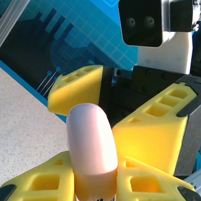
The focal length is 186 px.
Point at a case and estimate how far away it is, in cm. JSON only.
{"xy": [91, 150], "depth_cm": 7.3}
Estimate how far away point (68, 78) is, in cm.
16.6
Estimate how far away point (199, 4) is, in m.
0.138
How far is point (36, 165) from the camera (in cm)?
45.7
